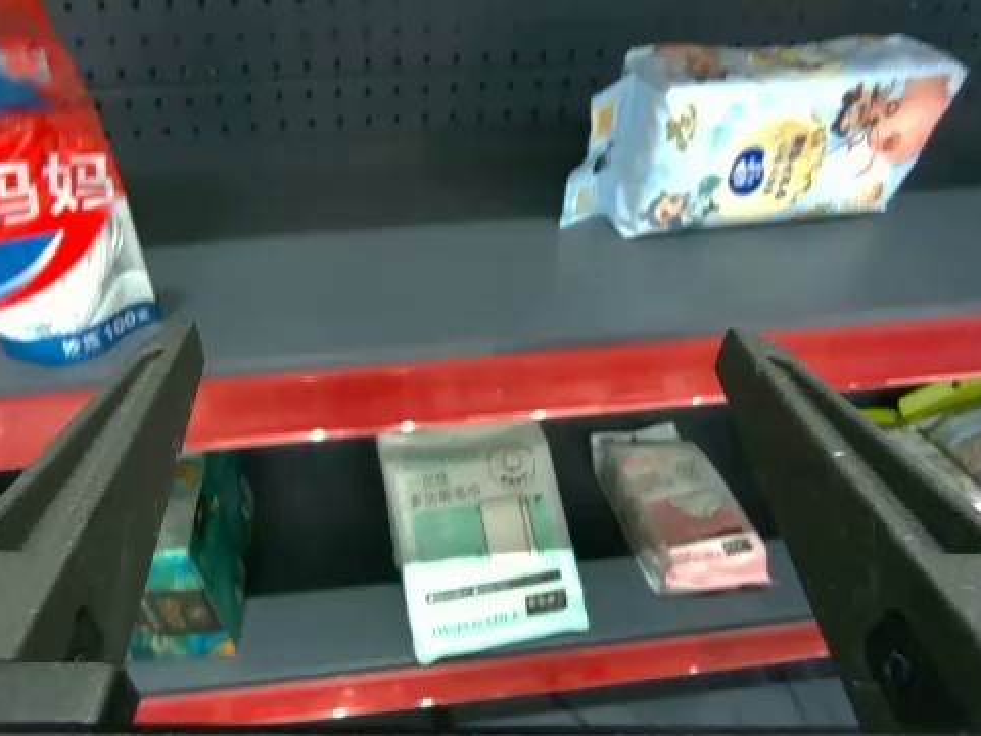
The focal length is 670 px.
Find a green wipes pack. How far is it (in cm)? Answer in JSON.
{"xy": [481, 534], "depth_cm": 67.1}
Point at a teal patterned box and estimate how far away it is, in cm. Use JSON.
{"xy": [191, 616], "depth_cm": 61.5}
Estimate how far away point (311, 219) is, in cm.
48.7
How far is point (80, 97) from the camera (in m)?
0.29
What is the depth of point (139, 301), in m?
0.39
